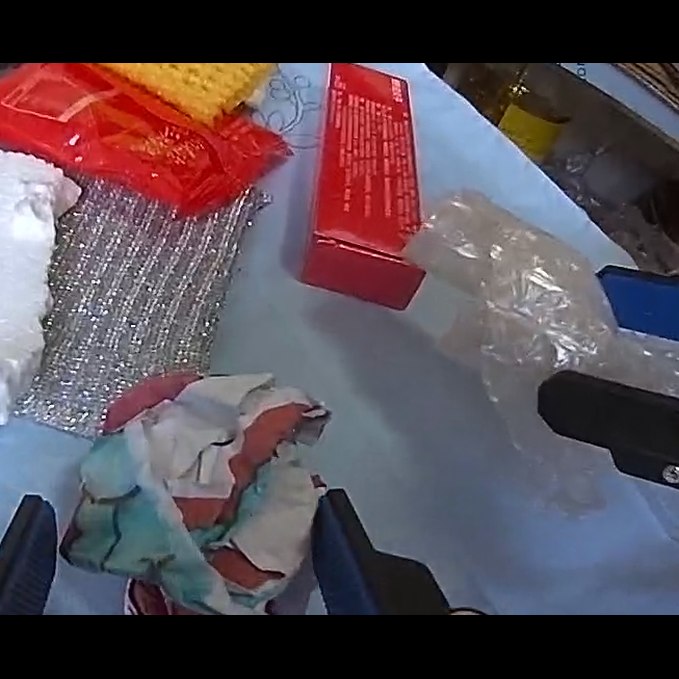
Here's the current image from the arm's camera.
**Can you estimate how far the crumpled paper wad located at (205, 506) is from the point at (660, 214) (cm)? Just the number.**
93.9

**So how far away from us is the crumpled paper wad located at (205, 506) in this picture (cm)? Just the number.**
11.2

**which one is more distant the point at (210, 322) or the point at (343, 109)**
point at (343, 109)

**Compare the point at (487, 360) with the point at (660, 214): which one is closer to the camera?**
point at (487, 360)

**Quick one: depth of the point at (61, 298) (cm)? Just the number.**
17.4

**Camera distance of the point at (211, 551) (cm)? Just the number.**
10.9

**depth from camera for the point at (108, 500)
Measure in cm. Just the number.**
11.4

